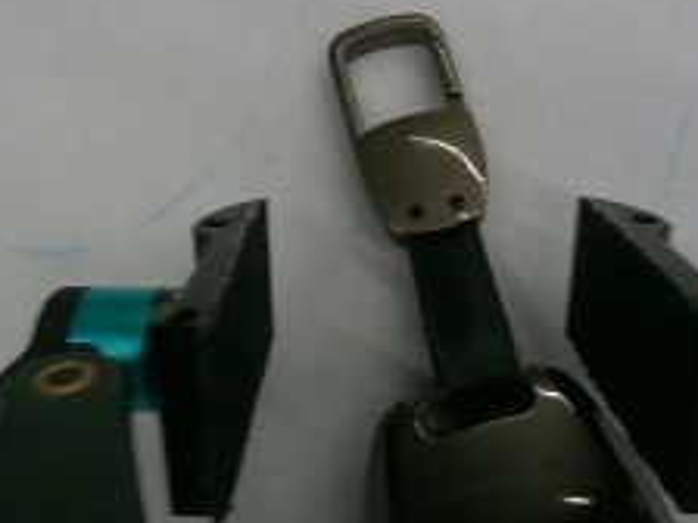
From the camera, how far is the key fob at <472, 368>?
Approximately 8.2 centimeters
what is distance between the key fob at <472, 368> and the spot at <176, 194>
Approximately 6.4 centimeters
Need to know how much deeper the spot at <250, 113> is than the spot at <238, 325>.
Approximately 4.5 centimeters
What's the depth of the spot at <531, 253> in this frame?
Approximately 11.1 centimeters
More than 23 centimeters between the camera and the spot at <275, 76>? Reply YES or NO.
NO
